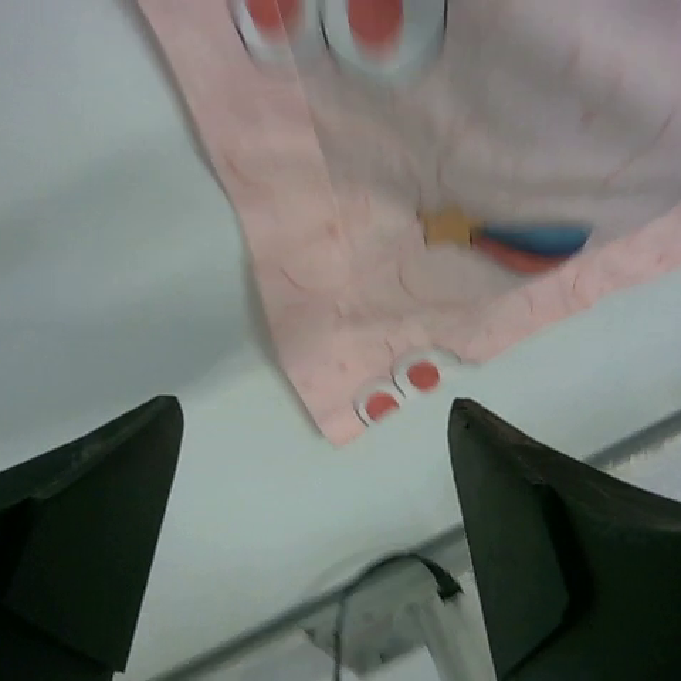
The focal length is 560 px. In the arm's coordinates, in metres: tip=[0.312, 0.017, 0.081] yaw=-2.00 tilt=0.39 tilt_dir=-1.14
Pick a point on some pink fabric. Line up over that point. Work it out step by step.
Pink fabric: pixel (552, 74)
Spot straight below the gripper: (264, 276)
Error right in the image ≈ 0.110 m
Error up in the image ≈ 0.068 m
Image right, in the arm's axes = (cos(yaw), sin(yaw)) = (cos(-2.00), sin(-2.00)) = (-0.416, -0.909)
Image up, in the arm's axes = (-sin(yaw), cos(yaw)) = (0.909, -0.416)
Move = error right × image right + error up × image up = 0.110 × (-0.416, -0.909) + 0.068 × (0.909, -0.416) = (0.016, -0.128) m
Goal = tip + move = (0.312, 0.017) + (0.016, -0.128) = (0.328, -0.111) m
Length of the move = √(0.016² + (-0.128)²) = 0.129 m
Lined up to begin with (within 0.02 m)? 0.129 ≥ 0.02, so no
